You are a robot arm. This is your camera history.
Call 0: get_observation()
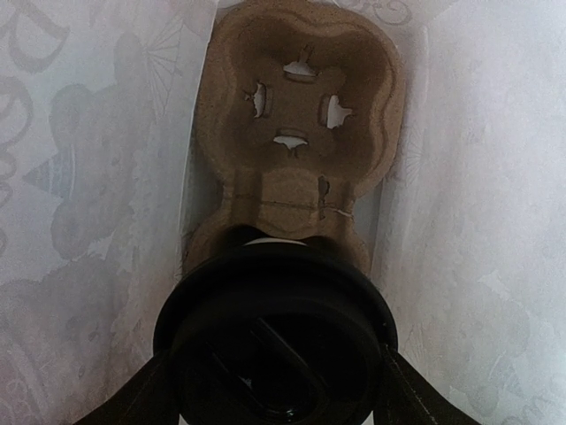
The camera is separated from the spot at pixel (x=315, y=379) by 76 mm.
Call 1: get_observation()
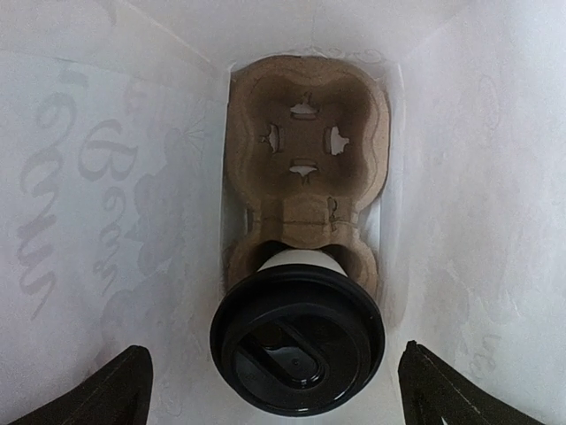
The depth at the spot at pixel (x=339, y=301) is 129 mm.
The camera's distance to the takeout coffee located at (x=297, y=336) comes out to 126 mm.
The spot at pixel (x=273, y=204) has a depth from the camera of 193 mm.
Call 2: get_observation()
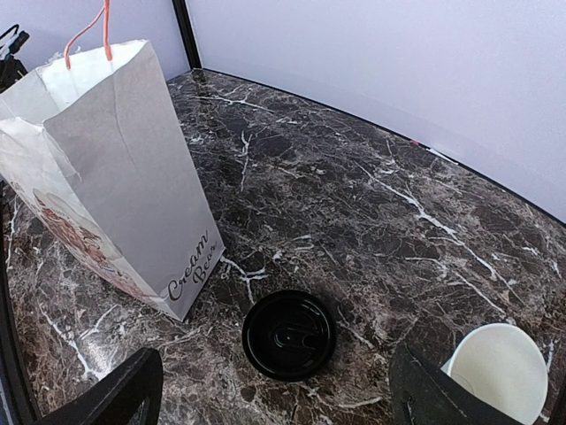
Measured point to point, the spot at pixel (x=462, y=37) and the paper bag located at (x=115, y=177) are 482 mm apart.
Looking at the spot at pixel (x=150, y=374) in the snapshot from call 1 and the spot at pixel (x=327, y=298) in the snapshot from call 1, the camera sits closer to the spot at pixel (x=150, y=374) in the snapshot from call 1.
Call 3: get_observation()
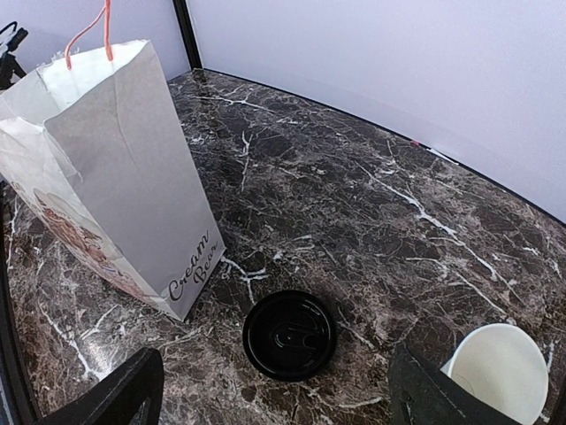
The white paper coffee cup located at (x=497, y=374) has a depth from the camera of 173 mm.
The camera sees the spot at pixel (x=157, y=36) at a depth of 793 mm.
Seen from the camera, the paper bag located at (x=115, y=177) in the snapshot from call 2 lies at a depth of 197 mm.
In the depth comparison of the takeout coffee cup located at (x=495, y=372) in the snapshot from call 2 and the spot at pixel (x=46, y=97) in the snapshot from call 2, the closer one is the takeout coffee cup located at (x=495, y=372) in the snapshot from call 2.
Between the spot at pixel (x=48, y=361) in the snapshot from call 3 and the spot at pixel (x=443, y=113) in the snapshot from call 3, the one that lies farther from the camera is the spot at pixel (x=443, y=113) in the snapshot from call 3.
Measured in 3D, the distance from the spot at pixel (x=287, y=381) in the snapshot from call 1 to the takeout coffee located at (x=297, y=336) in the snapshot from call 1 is 29 mm.
